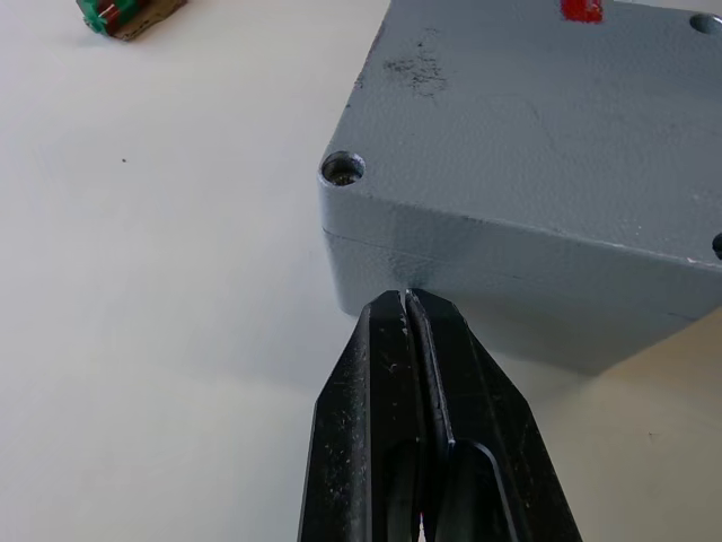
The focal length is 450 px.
**Compare the depth of the spot at x=339, y=386 and the spot at x=702, y=47. Which is farther?**
The spot at x=702, y=47 is further away.

**dist the spot at x=339, y=386 to the spot at x=394, y=125?**
Looks like 4.8 centimetres.

**Measure the spot at x=433, y=38 to the spot at x=430, y=138, straight line.**
Just about 3.0 centimetres.

**Depth to the spot at x=394, y=125, please.**
Close to 8.3 centimetres.

